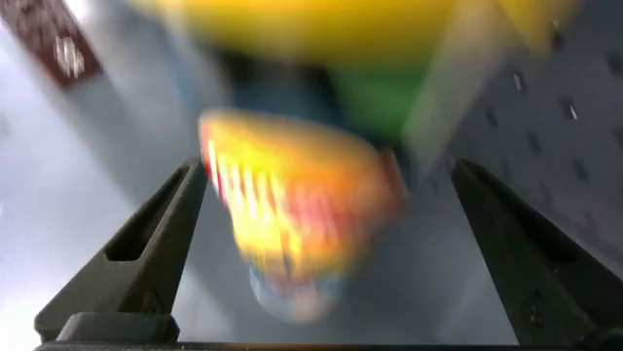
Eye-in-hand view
When the surface at [363, 307] and the surface at [48, 153] are compared by camera distance, the farther is the surface at [48, 153].
Relative to the camera, the surface at [48, 210] sits at a depth of 24.8 centimetres.
In this photo, of the surface at [376, 289] and the surface at [90, 158], the one closer to the camera is the surface at [376, 289].
The surface at [576, 322] sits 6.5 centimetres from the camera.
From the surface at [402, 292] to the surface at [90, 158] it is 28.6 centimetres.
From the viewpoint of this photo, the surface at [402, 292] is 23.4 centimetres away.
